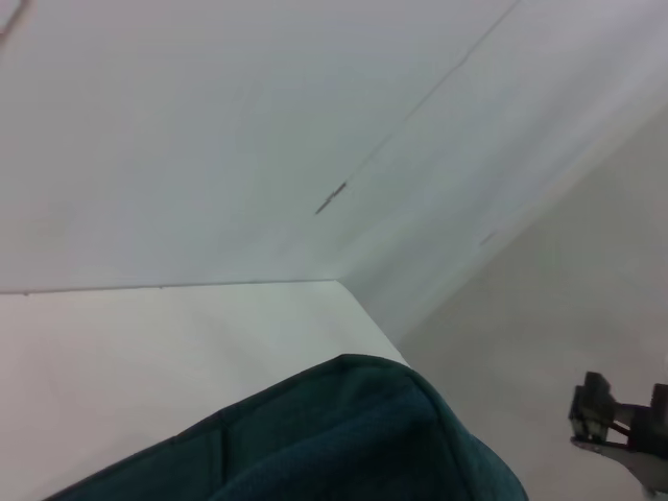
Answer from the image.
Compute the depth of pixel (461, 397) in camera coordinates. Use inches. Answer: 67.3 in
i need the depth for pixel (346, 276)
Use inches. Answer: 33.8 in
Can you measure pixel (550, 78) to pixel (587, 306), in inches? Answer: 38.4 in
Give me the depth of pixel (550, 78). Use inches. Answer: 29.4 in
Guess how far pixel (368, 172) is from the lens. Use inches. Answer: 24.4 in
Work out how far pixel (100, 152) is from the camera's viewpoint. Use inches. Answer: 13.7 in
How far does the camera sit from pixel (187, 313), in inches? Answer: 21.1 in
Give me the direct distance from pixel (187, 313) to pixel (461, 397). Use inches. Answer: 51.6 in
